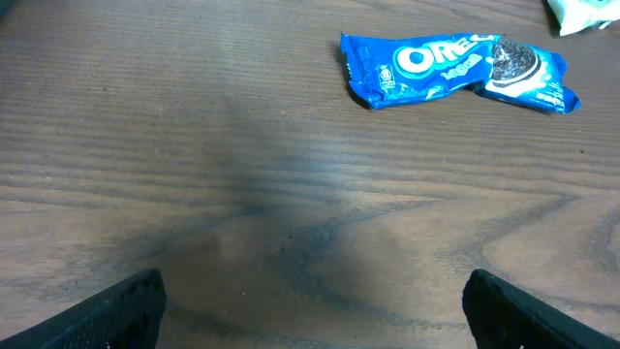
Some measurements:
> Does the oreo pack at pixel column 412, row 71 lie on the left-hand or right-hand side of the gripper?
right
